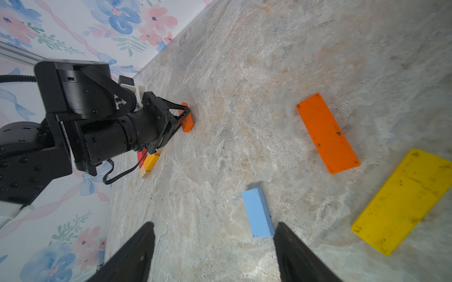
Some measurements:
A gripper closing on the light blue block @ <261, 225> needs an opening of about 3.1 centimetres.
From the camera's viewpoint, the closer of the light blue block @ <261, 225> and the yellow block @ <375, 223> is the yellow block.
